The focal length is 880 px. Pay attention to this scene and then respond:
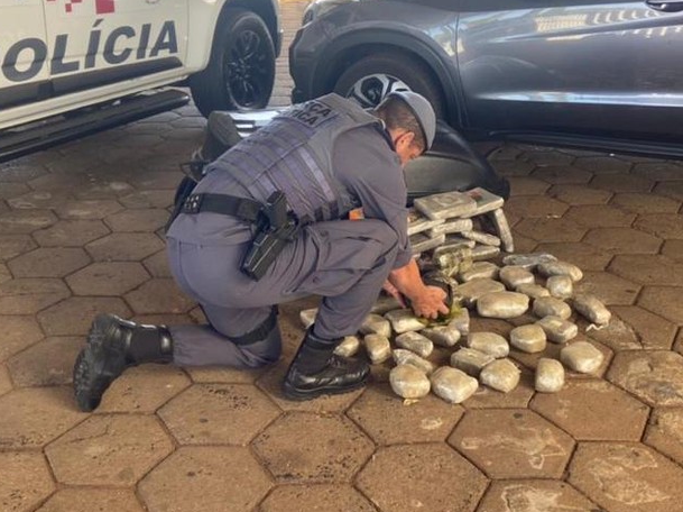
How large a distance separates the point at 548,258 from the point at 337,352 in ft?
3.85

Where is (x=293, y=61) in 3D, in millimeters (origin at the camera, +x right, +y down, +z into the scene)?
(-284, -1145, 5099)

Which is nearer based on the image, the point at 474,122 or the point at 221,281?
the point at 221,281

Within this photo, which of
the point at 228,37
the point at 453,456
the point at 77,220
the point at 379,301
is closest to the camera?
the point at 453,456

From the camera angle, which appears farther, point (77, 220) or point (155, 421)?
point (77, 220)

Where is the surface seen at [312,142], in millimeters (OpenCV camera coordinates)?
(-88, -345, 2642)

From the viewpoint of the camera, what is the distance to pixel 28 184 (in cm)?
497

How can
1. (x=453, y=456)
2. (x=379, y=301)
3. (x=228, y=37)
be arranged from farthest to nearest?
1. (x=228, y=37)
2. (x=379, y=301)
3. (x=453, y=456)

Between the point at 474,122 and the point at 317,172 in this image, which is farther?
the point at 474,122

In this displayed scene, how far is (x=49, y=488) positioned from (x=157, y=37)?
321cm

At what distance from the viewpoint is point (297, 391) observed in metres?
2.87

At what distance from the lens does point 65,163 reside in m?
5.34

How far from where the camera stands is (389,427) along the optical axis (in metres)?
2.75

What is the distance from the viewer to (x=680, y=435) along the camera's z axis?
2691mm

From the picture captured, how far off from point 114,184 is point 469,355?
2689mm

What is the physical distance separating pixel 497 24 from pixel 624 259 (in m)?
1.37

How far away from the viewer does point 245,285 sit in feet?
8.76

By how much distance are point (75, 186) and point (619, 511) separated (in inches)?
140

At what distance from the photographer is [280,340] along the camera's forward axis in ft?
10.2

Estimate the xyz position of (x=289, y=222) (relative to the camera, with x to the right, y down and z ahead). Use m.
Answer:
(-0.15, -0.10, 2.63)

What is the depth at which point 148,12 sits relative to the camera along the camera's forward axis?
4914 millimetres

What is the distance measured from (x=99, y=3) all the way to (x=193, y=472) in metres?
2.91

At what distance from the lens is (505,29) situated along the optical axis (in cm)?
439
